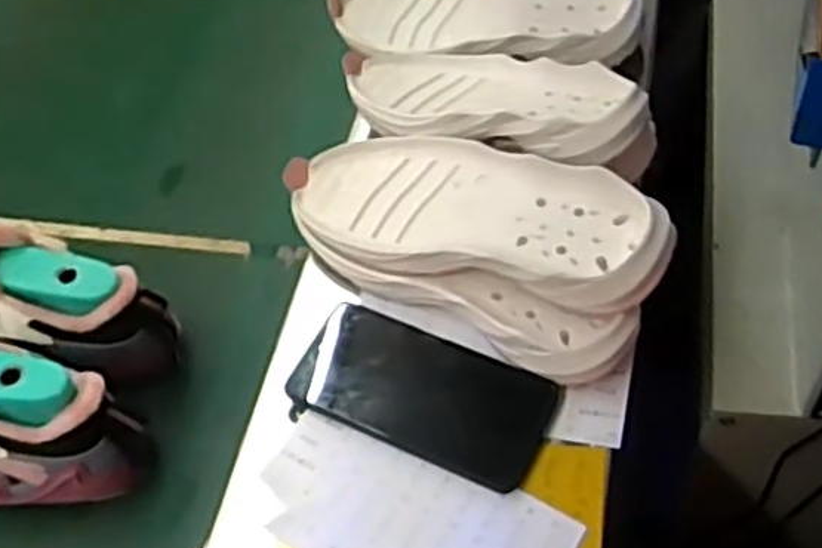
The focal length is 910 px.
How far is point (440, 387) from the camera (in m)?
0.58
